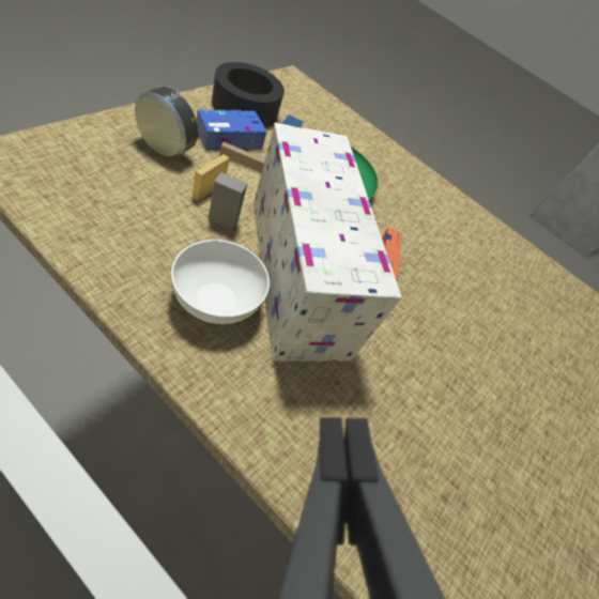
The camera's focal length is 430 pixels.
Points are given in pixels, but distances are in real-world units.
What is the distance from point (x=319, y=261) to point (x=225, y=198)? 190 mm
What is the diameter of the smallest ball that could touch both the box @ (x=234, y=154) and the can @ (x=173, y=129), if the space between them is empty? 42 mm
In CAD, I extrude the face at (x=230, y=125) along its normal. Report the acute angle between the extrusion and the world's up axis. 1 deg
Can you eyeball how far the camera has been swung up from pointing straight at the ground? 40 deg
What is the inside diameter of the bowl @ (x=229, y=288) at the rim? 99 mm
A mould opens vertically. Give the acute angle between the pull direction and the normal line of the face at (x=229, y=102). 90 deg
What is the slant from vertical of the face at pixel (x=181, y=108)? 56 deg
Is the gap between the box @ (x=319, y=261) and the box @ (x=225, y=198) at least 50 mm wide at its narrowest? no
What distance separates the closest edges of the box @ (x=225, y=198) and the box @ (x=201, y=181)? 25 mm
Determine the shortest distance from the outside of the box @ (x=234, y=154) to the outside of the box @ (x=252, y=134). 6 mm
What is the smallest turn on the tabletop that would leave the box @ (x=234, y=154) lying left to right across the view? 15 deg
